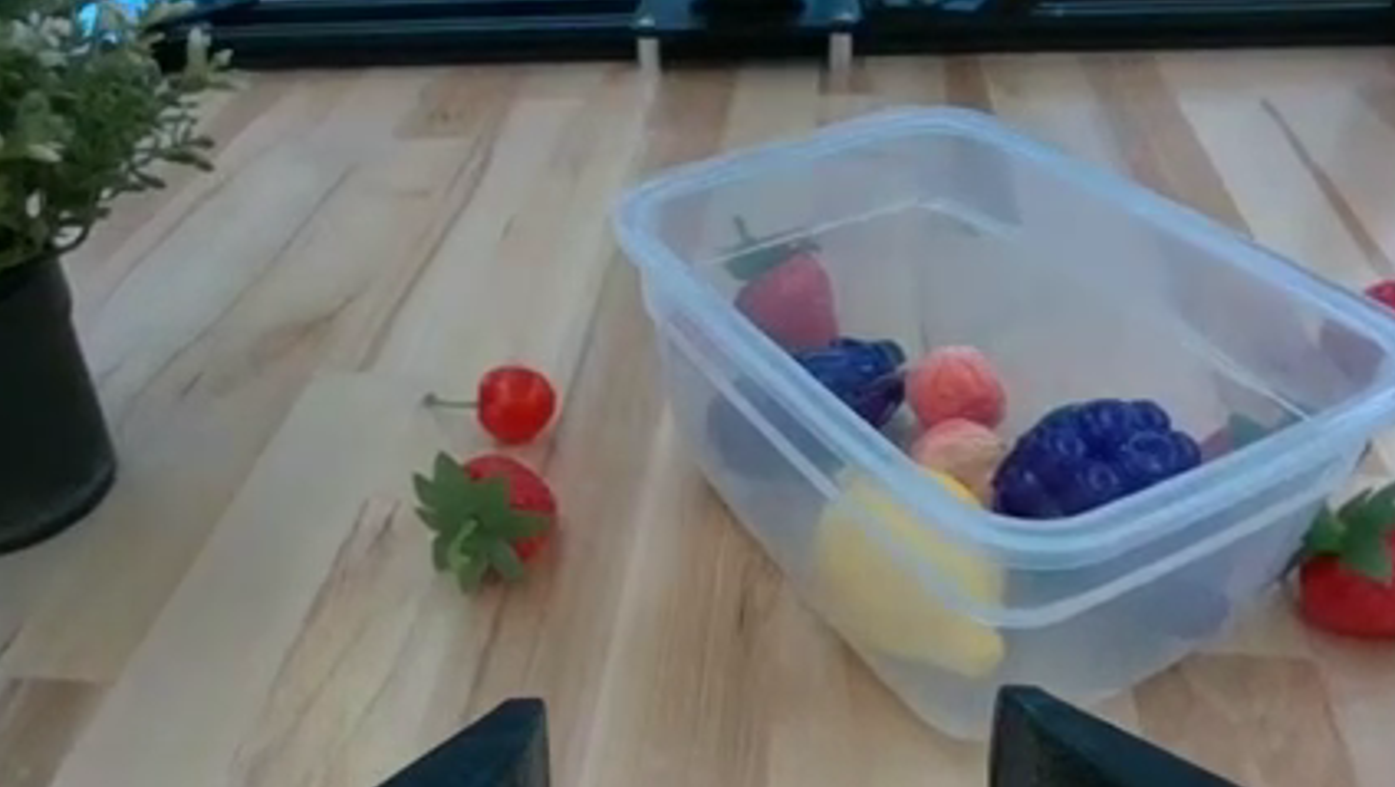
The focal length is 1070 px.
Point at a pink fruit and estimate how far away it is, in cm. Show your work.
Position in the image: (952, 380)
Edges: (906, 386), (1001, 386)
Span in pixels = 1001 - 906 = 95 px
Real span: about 2.7 cm
Depth = focal length * real span / span in pixels = 1070 * 2.7 / 95 = 30.4 cm
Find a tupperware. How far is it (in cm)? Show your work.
Position in the image: (995, 248)
Edges: (800, 138), (1246, 605)
Span in pixels = sqrt((1246 - 800)^2 + (605 - 138)^2) = 646 px
Real span: about 17.3 cm
Depth = focal length * real span / span in pixels = 1070 * 17.3 / 646 = 28.7 cm
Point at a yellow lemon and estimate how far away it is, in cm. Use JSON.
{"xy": [876, 597], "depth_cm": 23.8}
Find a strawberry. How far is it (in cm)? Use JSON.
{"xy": [1373, 594], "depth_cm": 25.6}
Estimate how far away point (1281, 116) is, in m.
0.505
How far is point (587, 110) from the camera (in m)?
0.562
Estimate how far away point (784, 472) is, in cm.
25.3
